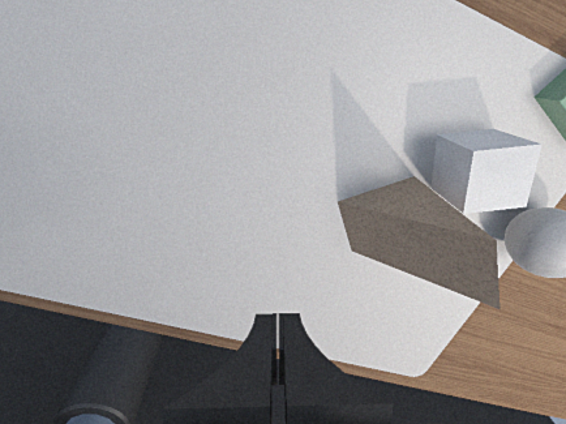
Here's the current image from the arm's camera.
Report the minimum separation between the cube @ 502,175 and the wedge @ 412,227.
1.4 cm

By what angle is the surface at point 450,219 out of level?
90 degrees

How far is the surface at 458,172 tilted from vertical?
0 degrees

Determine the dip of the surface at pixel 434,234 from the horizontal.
55 degrees

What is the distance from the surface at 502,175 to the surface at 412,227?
8.2 cm

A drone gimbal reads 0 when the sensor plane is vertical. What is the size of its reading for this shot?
62 degrees

